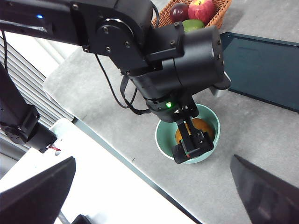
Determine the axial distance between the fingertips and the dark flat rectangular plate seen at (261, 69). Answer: 35.2cm
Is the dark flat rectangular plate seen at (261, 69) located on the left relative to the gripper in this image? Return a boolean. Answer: false
